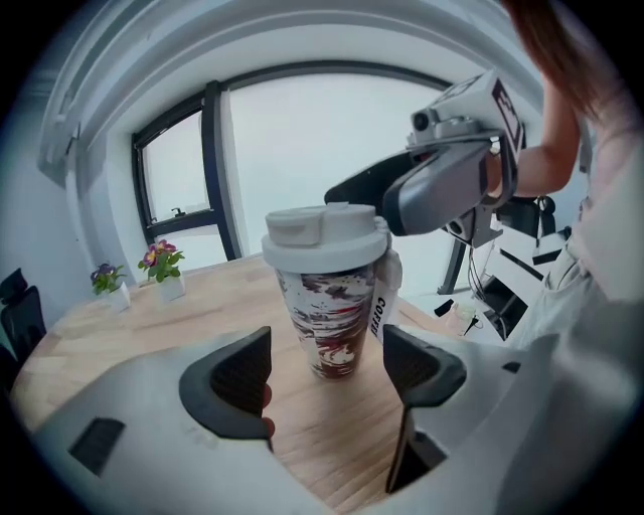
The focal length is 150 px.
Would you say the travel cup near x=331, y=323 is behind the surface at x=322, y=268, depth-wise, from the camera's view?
Yes

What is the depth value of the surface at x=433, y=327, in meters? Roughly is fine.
Approximately 0.21 m

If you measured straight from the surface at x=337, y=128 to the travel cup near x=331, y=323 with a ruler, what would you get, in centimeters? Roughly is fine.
Approximately 102 cm

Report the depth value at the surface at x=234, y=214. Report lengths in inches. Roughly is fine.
Approximately 37 in

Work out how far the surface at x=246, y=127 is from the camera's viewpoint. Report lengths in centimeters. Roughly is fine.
Approximately 71 cm

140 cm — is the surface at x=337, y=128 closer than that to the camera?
Yes

